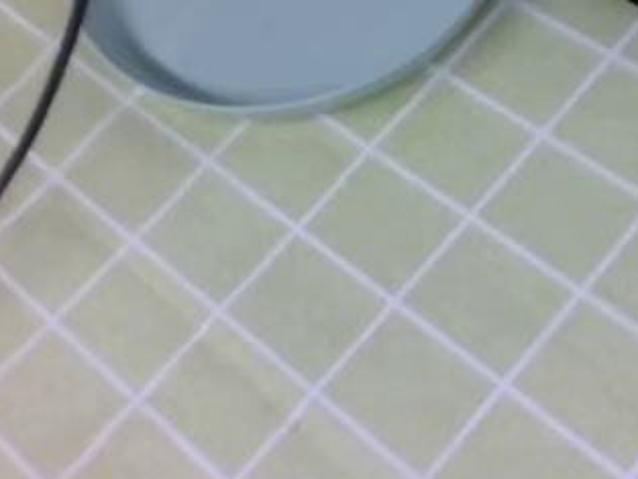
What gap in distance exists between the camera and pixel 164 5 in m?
0.486

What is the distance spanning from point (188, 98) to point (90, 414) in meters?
0.121

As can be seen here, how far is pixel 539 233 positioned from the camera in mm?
401

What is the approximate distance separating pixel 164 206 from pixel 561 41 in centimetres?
15.3

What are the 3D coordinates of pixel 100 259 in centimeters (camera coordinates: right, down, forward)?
(-7.7, 0.7, 44.4)

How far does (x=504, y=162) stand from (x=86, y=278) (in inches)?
5.99

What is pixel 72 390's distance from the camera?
42.6 cm

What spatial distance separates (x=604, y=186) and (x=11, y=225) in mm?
215

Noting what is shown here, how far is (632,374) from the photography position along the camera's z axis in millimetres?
373

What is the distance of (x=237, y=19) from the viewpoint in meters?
0.473

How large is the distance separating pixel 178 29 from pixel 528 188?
0.156 m

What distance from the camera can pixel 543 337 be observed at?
386 mm

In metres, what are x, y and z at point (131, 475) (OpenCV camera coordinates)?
(-0.060, 0.076, 0.406)

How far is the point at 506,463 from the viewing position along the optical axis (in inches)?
14.67

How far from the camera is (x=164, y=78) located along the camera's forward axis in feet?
1.540

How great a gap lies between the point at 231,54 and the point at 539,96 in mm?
119

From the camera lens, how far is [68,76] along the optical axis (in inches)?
19.10

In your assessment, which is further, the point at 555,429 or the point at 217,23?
the point at 217,23

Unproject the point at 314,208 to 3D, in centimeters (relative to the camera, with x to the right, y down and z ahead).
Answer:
(-0.1, -1.1, 42.9)
